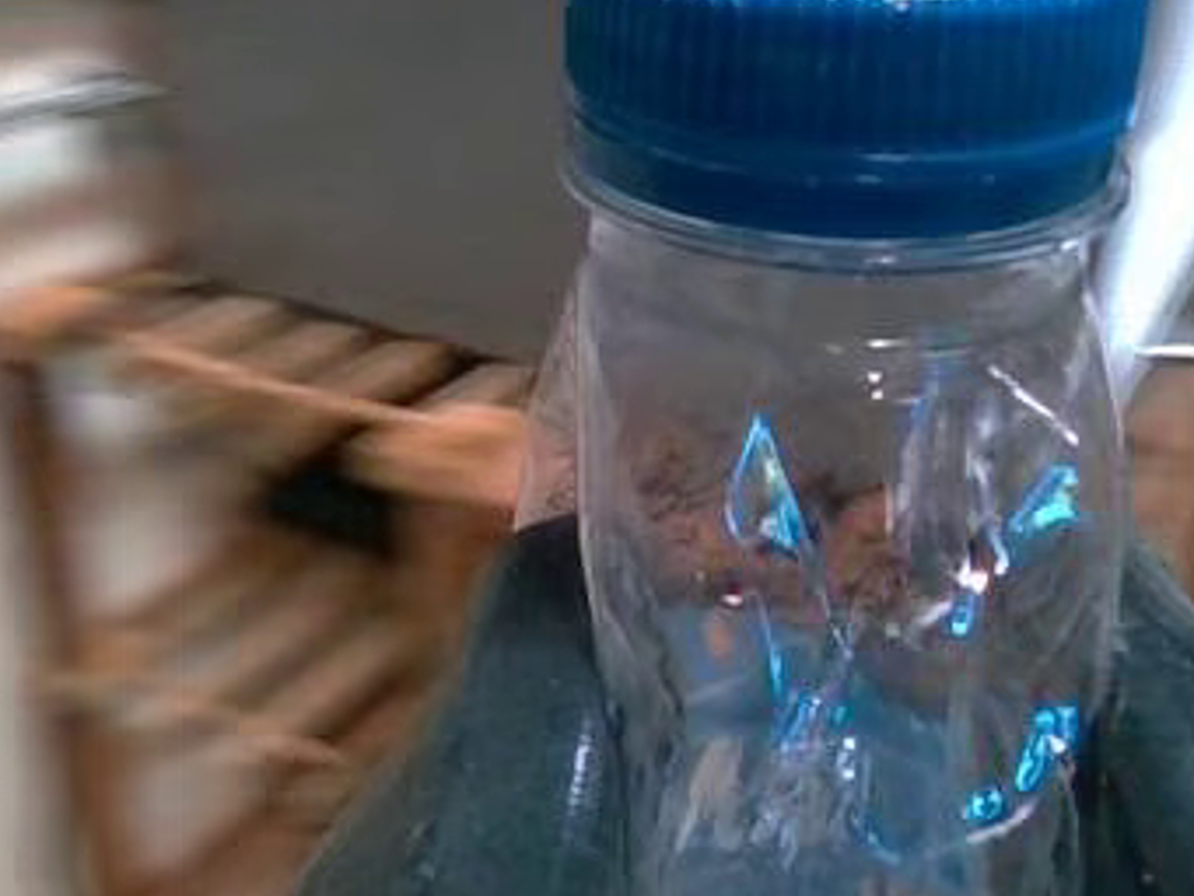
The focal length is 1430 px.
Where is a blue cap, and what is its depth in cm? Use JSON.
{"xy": [831, 61], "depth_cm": 6.2}
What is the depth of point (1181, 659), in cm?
7.3
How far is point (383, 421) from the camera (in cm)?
55.9
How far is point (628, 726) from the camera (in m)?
0.075
